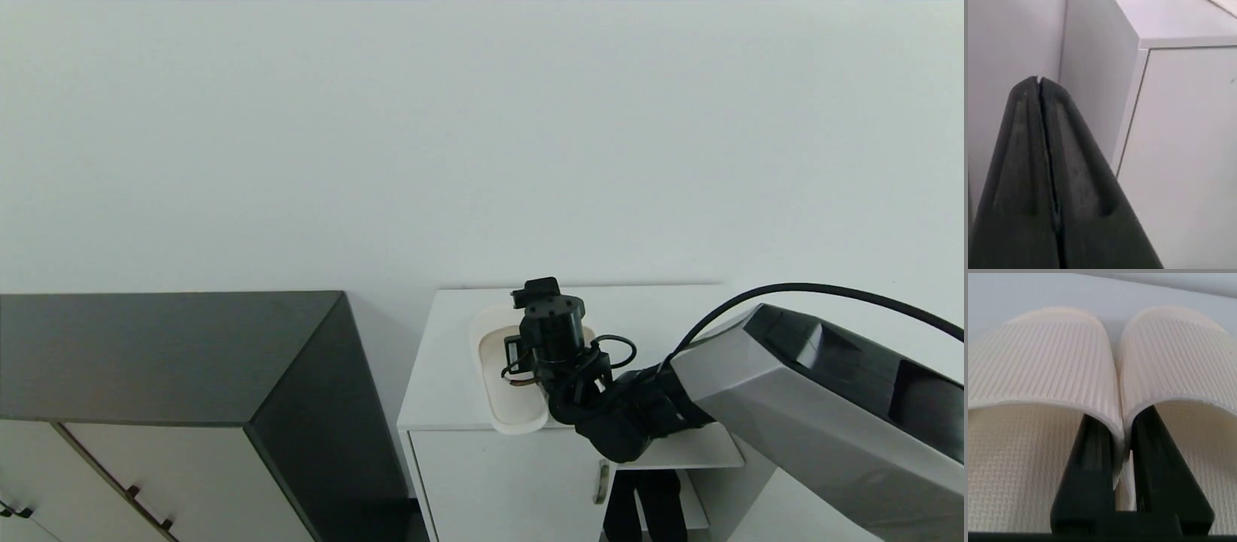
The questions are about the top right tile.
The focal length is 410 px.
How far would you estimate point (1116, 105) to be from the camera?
419 mm

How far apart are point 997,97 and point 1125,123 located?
32.8 cm

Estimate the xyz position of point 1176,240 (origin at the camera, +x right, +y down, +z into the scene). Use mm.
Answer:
(89, 134, 562)

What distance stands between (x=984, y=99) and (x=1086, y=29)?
0.807 ft

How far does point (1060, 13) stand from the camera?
59.6cm

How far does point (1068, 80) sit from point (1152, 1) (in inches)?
9.61

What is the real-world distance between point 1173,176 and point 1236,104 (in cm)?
10.4

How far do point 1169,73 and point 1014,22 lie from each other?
0.300 meters

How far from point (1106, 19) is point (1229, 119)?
0.508ft

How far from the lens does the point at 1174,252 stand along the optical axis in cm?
58.1

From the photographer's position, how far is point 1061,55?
0.646m

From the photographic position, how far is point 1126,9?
386 mm

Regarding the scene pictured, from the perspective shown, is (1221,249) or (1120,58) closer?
(1120,58)

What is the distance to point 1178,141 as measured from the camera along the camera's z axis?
1.437ft

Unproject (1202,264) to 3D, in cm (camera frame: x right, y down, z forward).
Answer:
(13.1, 17.7, 61.6)

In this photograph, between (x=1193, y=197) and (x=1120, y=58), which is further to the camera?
(x=1193, y=197)

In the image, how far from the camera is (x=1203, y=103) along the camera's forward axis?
0.408 metres

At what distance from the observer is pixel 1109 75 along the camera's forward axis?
0.430 m

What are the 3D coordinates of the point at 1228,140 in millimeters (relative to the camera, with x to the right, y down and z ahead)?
(122, 5, 450)

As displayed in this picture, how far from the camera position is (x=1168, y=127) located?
42.2cm
